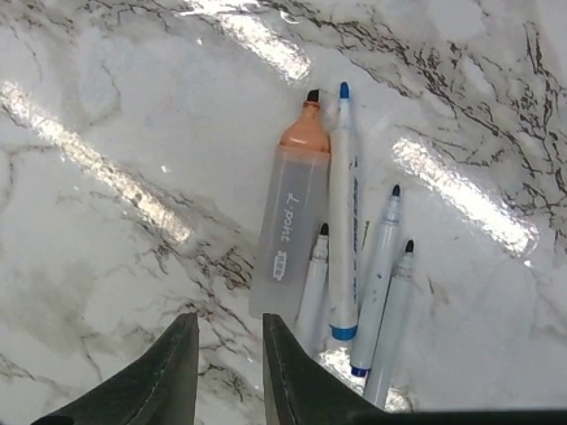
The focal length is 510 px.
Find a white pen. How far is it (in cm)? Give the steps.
Position in the image: (372, 304)
Edge pixels: (360, 375), (394, 186)
Apparent size = √((394 − 360)² + (375 − 186)²) = 192 px
True size ≈ 8.8 cm
Distance from the camera = focal length × true size / apparent size = 510 × 8.8 / 192 = 23.4 cm
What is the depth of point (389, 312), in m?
0.231
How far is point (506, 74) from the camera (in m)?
0.207
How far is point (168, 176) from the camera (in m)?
0.242
